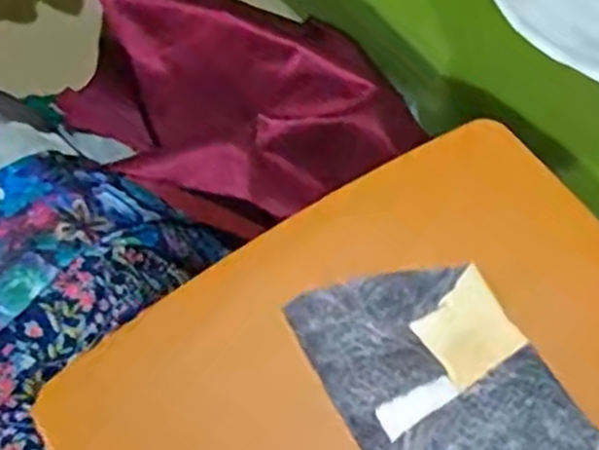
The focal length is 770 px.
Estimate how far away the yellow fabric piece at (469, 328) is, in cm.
61.3
